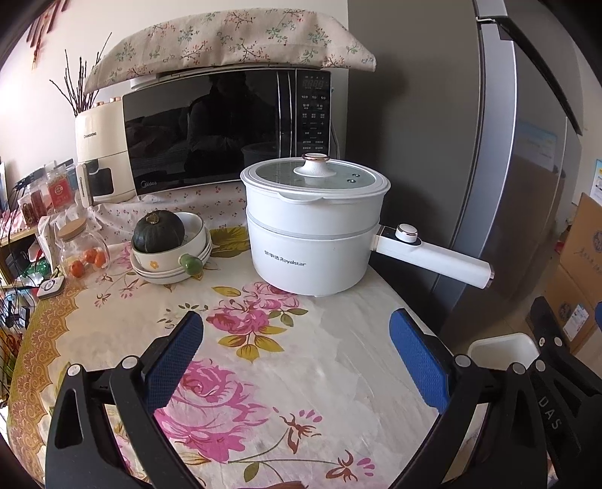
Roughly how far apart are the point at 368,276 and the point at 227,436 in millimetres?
350

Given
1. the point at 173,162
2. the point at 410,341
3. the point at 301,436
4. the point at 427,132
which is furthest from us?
the point at 173,162

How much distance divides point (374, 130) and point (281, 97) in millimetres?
312

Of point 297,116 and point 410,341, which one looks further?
point 297,116

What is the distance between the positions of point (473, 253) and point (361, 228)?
0.222m

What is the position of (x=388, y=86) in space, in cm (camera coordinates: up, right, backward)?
(41.5, 23.4, -45.1)

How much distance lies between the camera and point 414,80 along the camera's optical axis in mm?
358

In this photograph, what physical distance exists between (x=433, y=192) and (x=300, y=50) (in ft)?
1.269

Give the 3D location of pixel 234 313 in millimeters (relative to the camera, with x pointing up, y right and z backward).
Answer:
(-100, -95, -337)

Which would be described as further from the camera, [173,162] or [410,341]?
[173,162]

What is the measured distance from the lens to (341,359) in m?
0.274

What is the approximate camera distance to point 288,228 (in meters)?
0.298

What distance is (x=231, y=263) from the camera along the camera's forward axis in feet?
1.448

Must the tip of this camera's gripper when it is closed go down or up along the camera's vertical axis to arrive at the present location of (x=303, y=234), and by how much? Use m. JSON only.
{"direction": "up", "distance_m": 0.053}

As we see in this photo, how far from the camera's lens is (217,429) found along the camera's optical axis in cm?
18.5

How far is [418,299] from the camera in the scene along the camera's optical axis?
48.5cm

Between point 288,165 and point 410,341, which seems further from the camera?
point 288,165

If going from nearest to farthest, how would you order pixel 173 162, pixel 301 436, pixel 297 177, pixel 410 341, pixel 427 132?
1. pixel 410 341
2. pixel 301 436
3. pixel 297 177
4. pixel 427 132
5. pixel 173 162

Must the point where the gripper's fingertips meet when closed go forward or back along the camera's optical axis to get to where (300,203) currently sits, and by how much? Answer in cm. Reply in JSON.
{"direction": "forward", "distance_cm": 13.0}

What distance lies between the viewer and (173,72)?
309 mm

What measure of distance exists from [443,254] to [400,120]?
1.140ft

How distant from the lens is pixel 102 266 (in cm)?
38.2

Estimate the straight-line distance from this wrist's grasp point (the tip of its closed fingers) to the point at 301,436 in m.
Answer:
0.174

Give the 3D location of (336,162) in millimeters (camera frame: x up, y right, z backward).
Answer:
(169, 78, -426)

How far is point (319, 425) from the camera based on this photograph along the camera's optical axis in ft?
0.648

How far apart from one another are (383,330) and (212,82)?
1.760 ft

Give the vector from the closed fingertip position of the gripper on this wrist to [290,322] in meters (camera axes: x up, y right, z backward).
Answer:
(-0.073, -0.008, -0.198)
